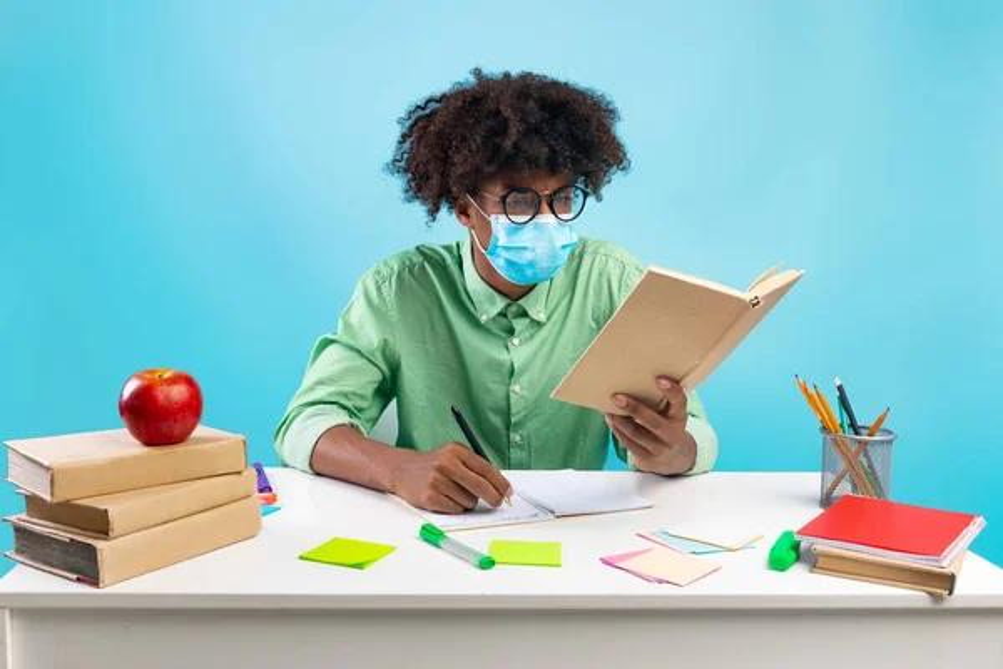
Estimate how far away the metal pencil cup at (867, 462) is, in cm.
145.8
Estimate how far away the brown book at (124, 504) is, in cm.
117.8
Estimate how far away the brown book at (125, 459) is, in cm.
120.5
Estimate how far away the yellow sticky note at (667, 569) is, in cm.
120.3
